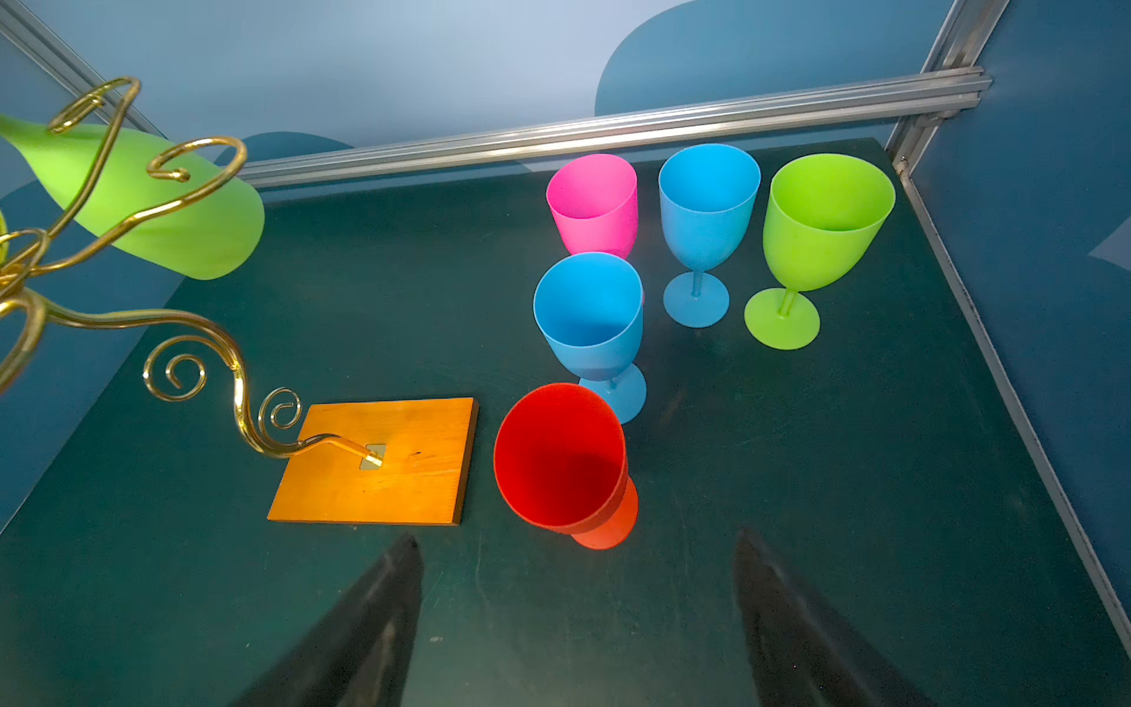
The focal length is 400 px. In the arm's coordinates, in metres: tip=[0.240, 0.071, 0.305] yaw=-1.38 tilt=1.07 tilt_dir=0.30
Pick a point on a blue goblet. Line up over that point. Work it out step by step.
Blue goblet: at (708, 178)
Where the gripper would land: (635, 592)
Gap right in the image ≈ 0.109 m
Gap up in the image ≈ 0.306 m
Image right, in the arm's axes = (cos(yaw), sin(yaw)) = (cos(-1.38), sin(-1.38)) = (0.190, -0.982)
Image up, in the arm's axes = (-sin(yaw), cos(yaw)) = (0.982, 0.190)
Move = gap right · image right + gap up · image up = 0.109 · (0.190, -0.982) + 0.306 · (0.982, 0.190) = (0.321, -0.049) m
New position = tip + move = (0.240, 0.071) + (0.321, -0.049) = (0.561, 0.022) m
Distance to move = √(0.321² + (-0.049)²) = 0.325 m
Lined up to begin with (within 0.02 m)? 0.325 ≥ 0.02, so no
